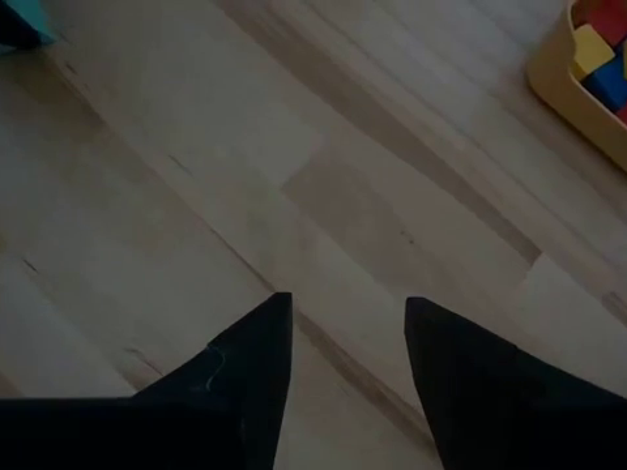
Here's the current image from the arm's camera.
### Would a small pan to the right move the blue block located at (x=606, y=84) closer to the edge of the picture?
no

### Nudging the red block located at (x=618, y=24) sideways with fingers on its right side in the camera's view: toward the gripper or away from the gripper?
toward the gripper

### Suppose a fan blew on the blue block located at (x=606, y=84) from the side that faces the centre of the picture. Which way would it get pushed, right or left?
right

